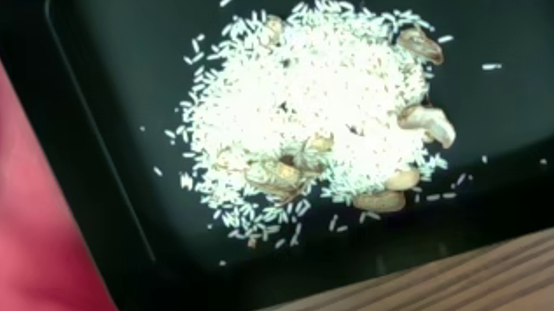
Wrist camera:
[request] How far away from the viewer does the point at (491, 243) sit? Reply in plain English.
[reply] Around 25.9 cm.
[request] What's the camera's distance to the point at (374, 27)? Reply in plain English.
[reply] Roughly 26.3 cm.
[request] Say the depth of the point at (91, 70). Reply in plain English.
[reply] 28.0 cm.
